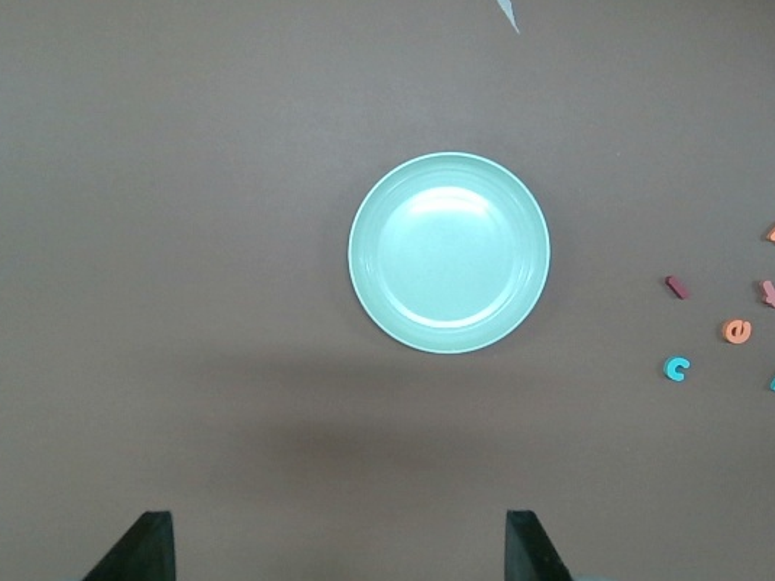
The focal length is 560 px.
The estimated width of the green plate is 20 cm.
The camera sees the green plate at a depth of 57 cm.
